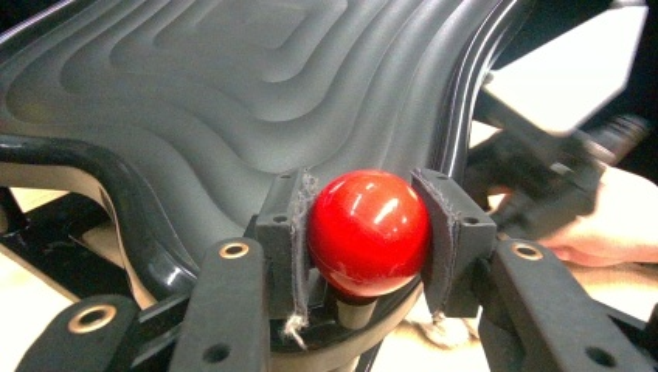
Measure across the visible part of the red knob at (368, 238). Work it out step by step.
True span ≈ 3.2 cm
Opposite edges: (368, 171), (368, 296)
Span in the image = 296 - 171 = 125 px
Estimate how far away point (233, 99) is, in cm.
18.5
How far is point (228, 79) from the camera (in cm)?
19.3
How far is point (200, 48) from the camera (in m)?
0.210
